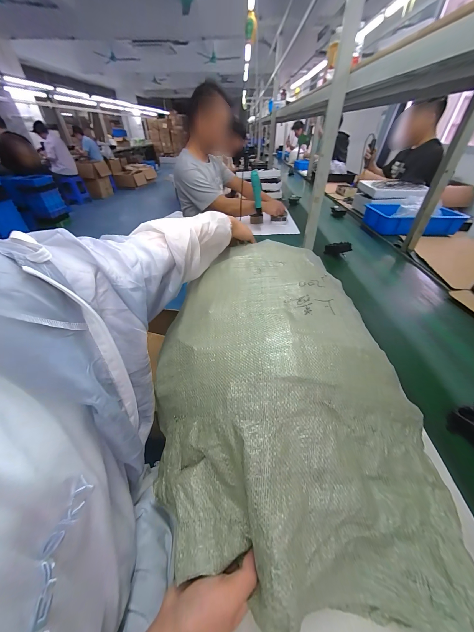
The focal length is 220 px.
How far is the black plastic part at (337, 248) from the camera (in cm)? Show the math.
Edge pixels: (323, 251), (352, 247)
Physical span ≈ 13.0 cm
Span in the image = √((352 - 323)² + (251 - 247)²) = 29 px
Depth = focal length · physical span / span in the image = 220 · 13.0 / 29 = 98.6 cm
